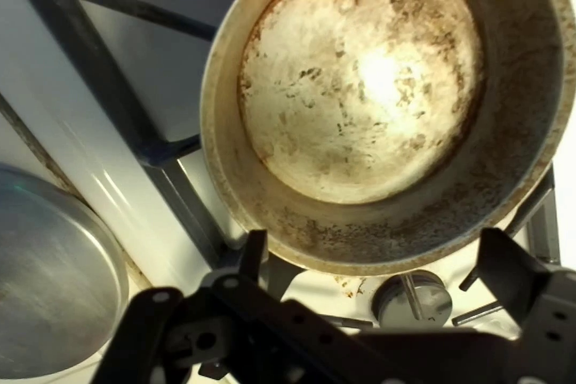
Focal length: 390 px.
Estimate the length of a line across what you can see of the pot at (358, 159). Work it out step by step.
Physical span ≈ 16.1 cm
Opposite edges: (201, 138), (560, 138)
Span in pixels = 560 - 201 = 359 px
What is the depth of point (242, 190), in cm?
19.5
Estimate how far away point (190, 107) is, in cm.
24.4
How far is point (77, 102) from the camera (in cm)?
22.7
